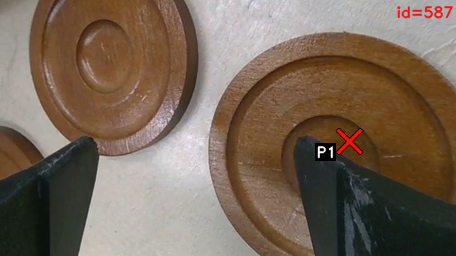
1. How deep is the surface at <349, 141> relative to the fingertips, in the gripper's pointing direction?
0.6 cm.
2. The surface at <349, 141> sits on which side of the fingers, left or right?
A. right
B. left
A.
